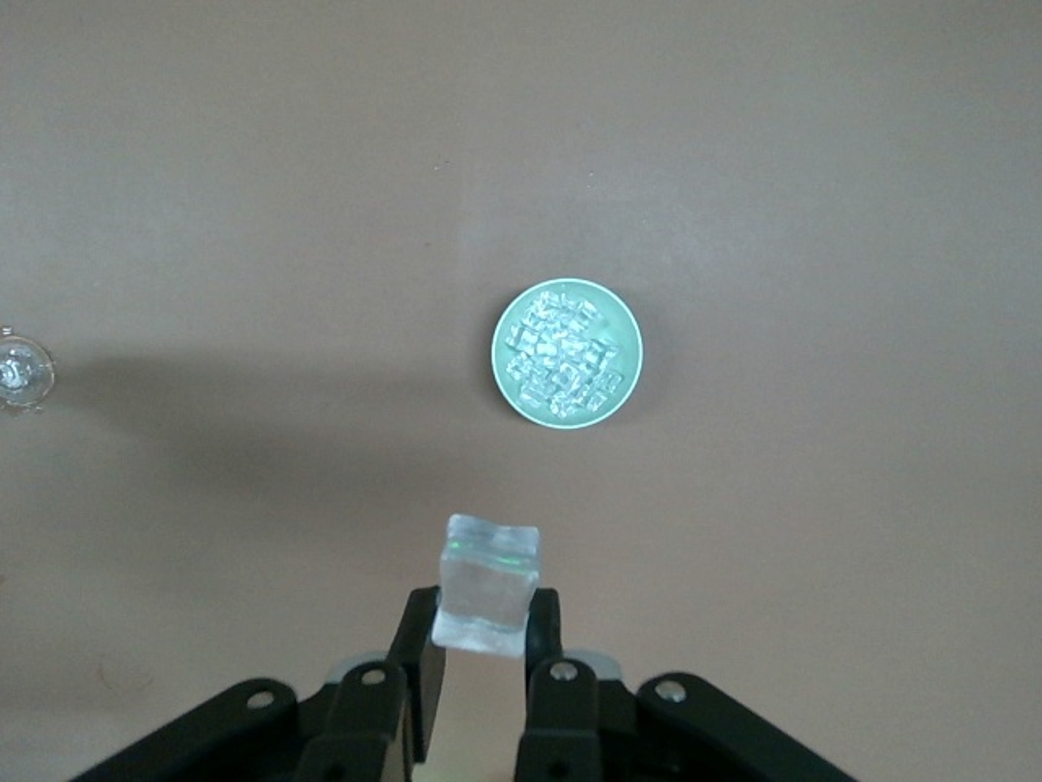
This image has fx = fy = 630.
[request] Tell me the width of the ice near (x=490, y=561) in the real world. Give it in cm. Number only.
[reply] 2.3
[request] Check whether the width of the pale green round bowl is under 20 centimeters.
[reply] Yep.
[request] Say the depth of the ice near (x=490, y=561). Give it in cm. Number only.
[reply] 15.7
